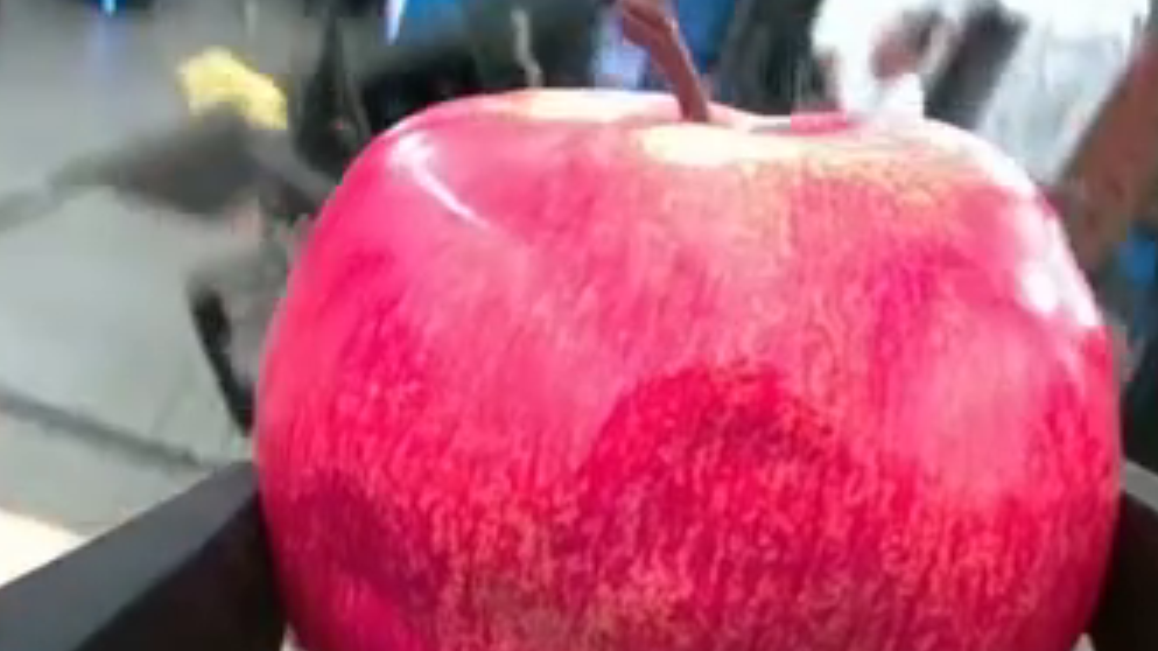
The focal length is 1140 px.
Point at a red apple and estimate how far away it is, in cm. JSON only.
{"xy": [694, 488], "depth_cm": 7.8}
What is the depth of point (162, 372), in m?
2.834
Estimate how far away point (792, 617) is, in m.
0.079
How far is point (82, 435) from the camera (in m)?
2.482
